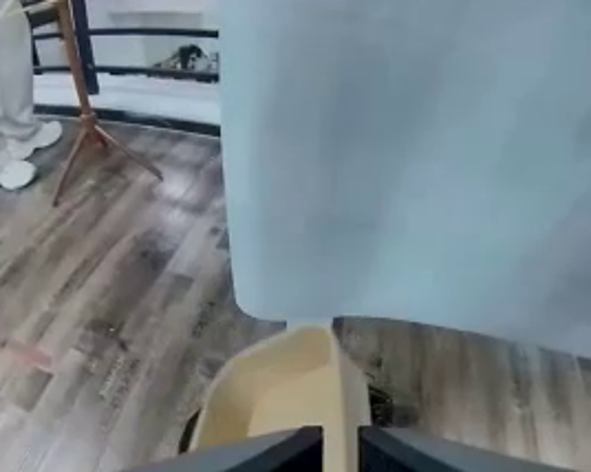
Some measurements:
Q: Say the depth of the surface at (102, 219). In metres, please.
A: 0.990 metres.
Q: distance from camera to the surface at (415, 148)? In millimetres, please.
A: 165 millimetres.
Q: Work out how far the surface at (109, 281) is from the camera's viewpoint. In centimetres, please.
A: 82.4 centimetres.
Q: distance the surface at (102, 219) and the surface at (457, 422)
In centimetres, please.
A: 113.3 centimetres.
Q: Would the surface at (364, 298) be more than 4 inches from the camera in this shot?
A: Yes.
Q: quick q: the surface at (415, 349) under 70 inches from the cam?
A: Yes.
